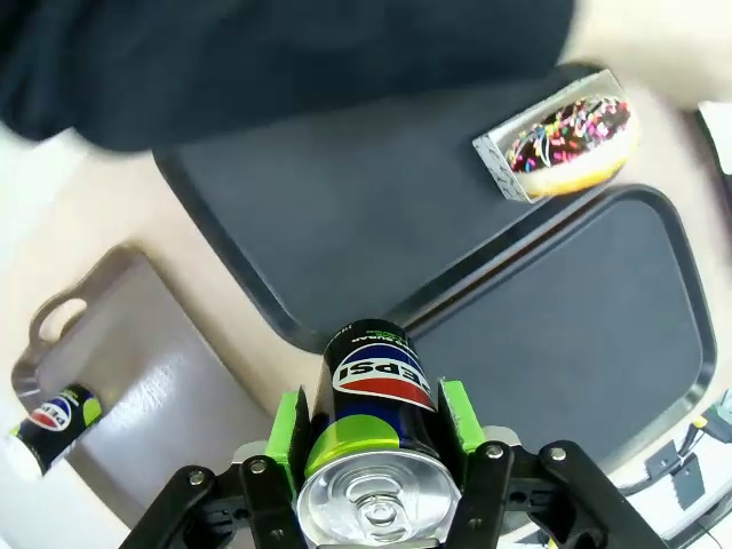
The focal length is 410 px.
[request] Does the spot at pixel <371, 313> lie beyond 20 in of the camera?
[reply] No.
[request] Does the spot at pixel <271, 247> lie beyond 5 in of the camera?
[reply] Yes.
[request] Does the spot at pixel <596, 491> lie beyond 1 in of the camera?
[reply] Yes.
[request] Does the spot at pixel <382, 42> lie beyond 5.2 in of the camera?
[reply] Yes.
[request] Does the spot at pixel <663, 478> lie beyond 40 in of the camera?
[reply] No.
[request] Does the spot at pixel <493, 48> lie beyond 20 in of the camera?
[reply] No.
